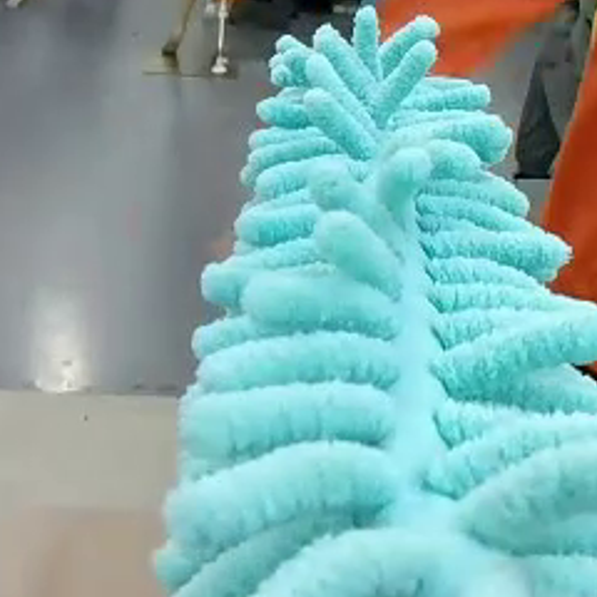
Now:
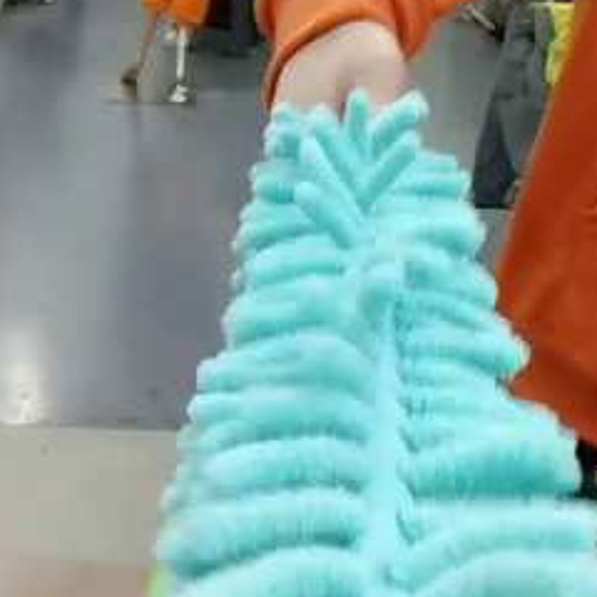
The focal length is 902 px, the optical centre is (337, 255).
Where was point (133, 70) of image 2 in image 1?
[173, 43]
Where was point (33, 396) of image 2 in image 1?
[75, 364]
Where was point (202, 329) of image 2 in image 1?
hidden
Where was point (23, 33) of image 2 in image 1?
[62, 7]
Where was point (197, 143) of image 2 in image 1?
[238, 113]
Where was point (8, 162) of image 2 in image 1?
[48, 133]
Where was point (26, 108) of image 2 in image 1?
[66, 79]
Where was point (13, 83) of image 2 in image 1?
[53, 55]
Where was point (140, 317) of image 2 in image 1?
[182, 285]
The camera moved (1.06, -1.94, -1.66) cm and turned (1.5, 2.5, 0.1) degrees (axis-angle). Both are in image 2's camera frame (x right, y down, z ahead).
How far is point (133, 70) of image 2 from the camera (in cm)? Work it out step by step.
Same point in image 1: (173, 43)
Lens distortion: too large to triangulate
Depth by eye: about 361.6 cm
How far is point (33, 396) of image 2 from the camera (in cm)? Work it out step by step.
Same point in image 1: (75, 364)
Lens distortion: too large to triangulate
Depth by eye: about 191.7 cm
